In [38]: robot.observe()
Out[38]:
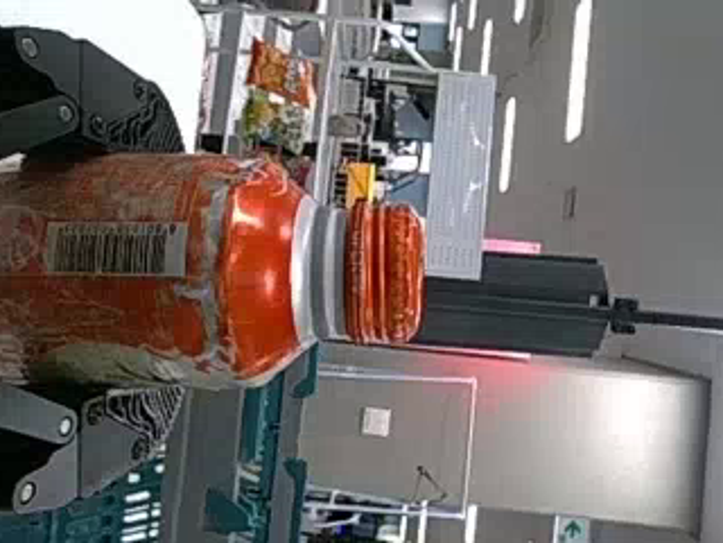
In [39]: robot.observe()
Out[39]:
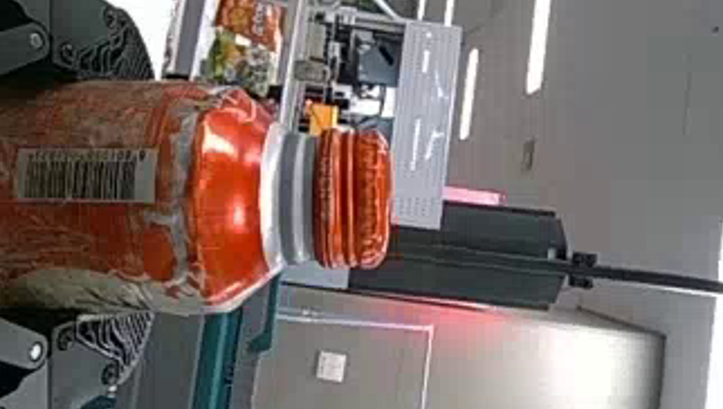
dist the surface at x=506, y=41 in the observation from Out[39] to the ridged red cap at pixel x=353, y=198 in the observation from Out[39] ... 5.86 m.
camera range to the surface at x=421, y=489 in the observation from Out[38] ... 2.30 m.
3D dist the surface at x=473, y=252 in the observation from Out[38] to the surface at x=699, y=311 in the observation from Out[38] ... 1.53 m.
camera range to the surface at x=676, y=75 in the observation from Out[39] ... 2.55 m.
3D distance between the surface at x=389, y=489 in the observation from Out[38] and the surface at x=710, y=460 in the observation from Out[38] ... 1.48 m.
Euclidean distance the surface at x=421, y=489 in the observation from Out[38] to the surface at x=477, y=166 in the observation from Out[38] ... 1.54 m.
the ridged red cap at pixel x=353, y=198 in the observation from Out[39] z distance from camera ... 0.13 m.
